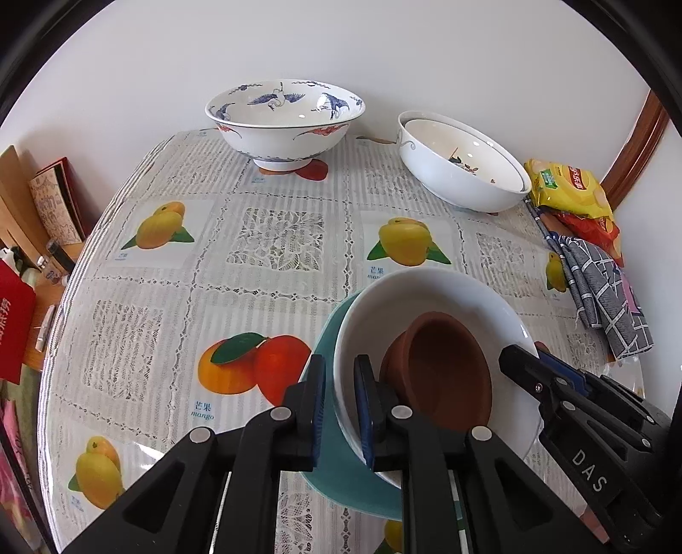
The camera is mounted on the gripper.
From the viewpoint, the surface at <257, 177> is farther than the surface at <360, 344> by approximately 16 cm.
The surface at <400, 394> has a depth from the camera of 9 cm.
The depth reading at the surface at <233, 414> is 15 cm.
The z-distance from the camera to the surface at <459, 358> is 12 cm.
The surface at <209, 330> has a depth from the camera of 18 cm.
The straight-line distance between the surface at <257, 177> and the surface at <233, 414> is 24 cm.
